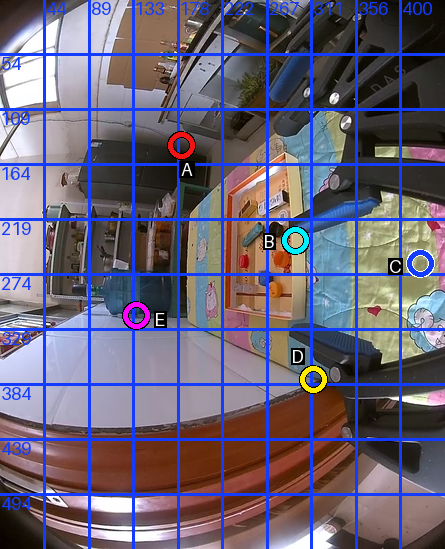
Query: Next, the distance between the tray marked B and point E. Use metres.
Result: ~1.06 m.
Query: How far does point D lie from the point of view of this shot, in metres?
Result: ~0.31 m.
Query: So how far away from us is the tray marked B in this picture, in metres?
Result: ~0.33 m.
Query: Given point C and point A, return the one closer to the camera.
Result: Point C.
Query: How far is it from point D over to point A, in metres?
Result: ~2.67 m.
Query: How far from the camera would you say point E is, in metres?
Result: ~1.10 m.
